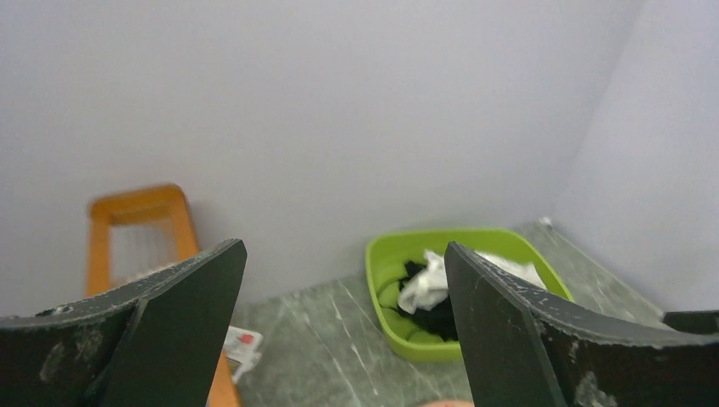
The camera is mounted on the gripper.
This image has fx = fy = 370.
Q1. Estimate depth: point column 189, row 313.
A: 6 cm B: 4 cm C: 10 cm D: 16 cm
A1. C

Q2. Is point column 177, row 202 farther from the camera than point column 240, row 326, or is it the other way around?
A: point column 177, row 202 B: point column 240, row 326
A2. B

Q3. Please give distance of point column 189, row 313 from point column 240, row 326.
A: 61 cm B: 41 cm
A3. A

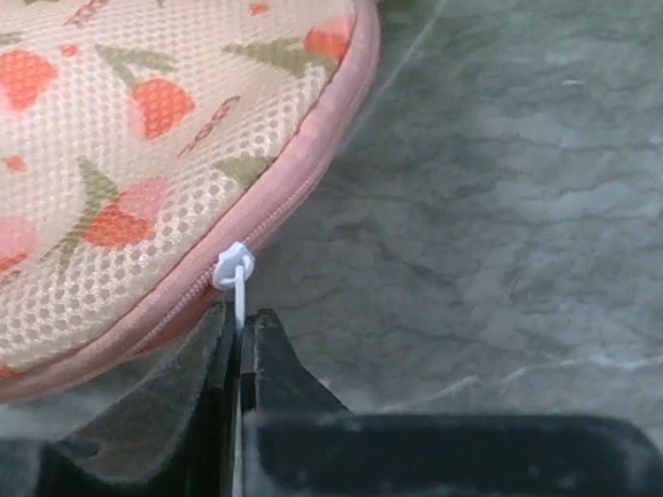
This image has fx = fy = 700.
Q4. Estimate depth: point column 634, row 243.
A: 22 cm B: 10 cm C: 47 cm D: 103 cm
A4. A

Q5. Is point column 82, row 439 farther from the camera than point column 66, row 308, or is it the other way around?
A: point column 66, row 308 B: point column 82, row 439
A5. A

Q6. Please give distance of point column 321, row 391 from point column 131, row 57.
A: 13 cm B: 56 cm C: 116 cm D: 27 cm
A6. A

